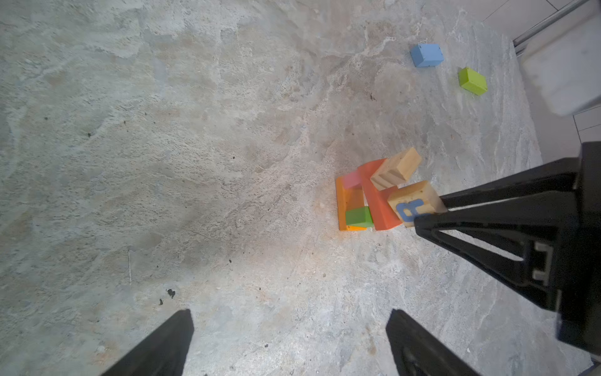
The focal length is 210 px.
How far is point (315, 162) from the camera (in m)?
0.243
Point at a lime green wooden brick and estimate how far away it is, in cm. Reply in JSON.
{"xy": [472, 81], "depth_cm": 39.5}
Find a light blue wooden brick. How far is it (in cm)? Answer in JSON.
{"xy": [426, 54], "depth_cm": 34.9}
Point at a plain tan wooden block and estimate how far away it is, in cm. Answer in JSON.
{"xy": [395, 171], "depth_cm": 16.6}
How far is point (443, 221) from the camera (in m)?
0.148
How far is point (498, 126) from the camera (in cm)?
43.7
